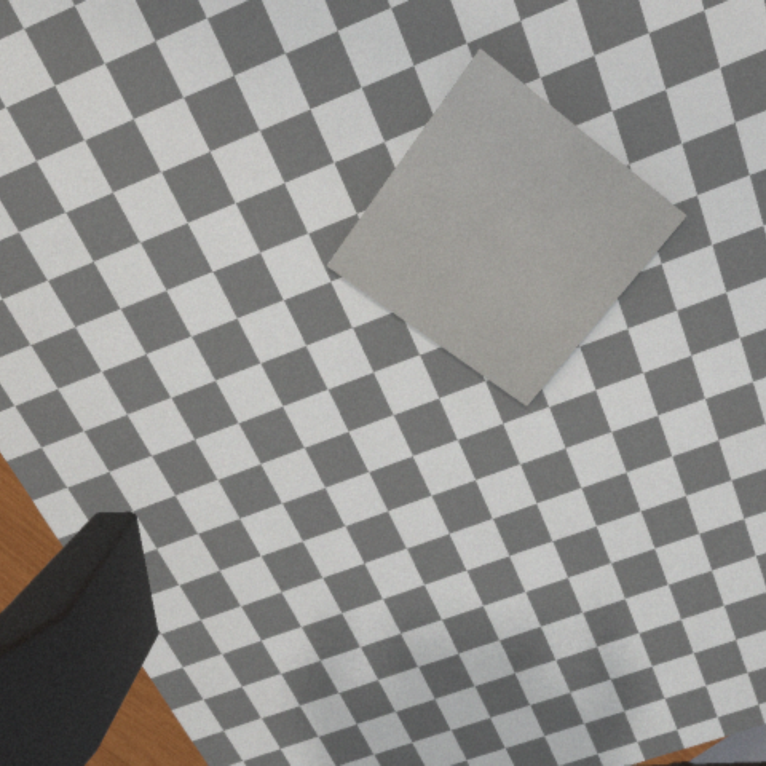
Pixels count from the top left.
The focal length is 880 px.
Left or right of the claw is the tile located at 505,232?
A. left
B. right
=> B.
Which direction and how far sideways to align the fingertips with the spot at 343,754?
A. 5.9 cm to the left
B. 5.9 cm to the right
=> A.
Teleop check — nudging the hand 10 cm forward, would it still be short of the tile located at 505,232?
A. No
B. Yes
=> B.
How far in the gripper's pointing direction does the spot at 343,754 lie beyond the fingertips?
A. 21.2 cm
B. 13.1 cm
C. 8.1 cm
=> A.
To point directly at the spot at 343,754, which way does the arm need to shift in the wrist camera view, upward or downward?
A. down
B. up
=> A.
